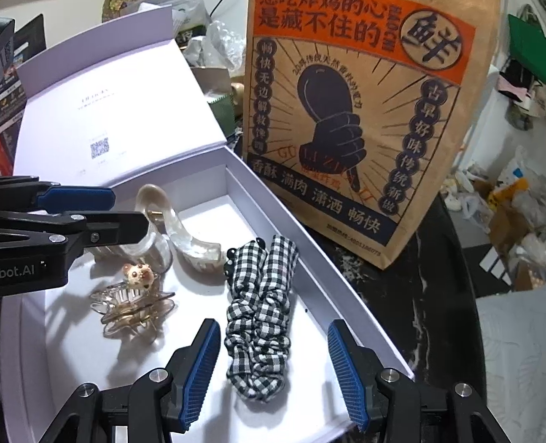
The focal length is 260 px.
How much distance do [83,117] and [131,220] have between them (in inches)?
7.05

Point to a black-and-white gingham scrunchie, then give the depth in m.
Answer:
[261,318], 0.117 m

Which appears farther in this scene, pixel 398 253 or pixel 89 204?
pixel 398 253

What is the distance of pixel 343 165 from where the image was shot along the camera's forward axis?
6.75 inches

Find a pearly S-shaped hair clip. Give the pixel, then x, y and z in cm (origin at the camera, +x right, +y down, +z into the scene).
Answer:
[191, 238], at (-5.7, 1.1, 17.5)

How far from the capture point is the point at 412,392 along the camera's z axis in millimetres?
59

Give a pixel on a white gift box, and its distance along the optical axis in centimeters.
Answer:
[322,280], 14.5 centimeters

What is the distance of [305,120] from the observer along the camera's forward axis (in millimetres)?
172

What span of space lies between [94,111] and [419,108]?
11.11 inches

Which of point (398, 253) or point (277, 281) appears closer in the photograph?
point (277, 281)

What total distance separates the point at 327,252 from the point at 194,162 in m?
0.14

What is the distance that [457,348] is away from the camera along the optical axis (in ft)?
0.48

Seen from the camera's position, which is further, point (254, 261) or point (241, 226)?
point (241, 226)

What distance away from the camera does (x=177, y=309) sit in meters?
0.17

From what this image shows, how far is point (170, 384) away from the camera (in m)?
0.07

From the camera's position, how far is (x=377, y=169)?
0.512 ft

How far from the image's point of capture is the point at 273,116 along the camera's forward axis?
0.19 meters

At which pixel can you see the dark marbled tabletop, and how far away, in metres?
(427, 305), 0.175 metres

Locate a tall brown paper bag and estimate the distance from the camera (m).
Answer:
(360, 116), 0.145 m

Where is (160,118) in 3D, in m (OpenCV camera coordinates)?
(-0.105, -0.101, 0.216)

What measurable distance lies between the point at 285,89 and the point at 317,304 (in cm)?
14.9

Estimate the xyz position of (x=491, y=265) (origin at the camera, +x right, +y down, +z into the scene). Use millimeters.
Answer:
(1058, 167, 913)
